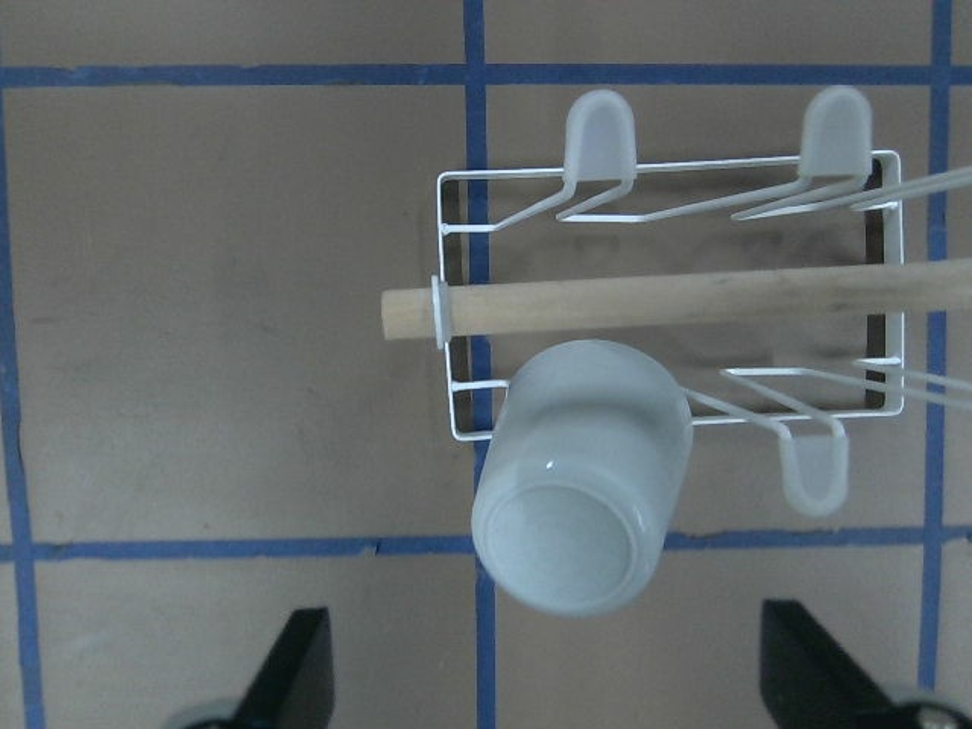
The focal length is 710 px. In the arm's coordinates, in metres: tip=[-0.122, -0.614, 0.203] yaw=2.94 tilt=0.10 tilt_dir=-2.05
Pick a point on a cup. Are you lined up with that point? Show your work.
Cup: at (585, 463)
Spot straight below the gripper: (524, 555)
Offset right in the image ≈ 0.019 m
Offset up in the image ≈ 0.026 m
Image right, in the arm's axes = (cos(yaw), sin(yaw)) = (cos(2.94), sin(2.94)) = (-0.980, 0.200)
Image up, in the arm's axes = (-sin(yaw), cos(yaw)) = (-0.200, -0.980)
Move = offset right * image right + offset up * image up = 0.019 * (-0.980, 0.200) + 0.026 * (-0.200, -0.980) = (-0.024, -0.022) m
Target = tip + move = (-0.122, -0.614) + (-0.024, -0.022) = (-0.146, -0.636) m
Length of the move = sqrt((-0.024)^2 + (-0.022)^2) = 0.033 m
Lined up (within 0.02 m)? 0.033 >= 0.02, so no
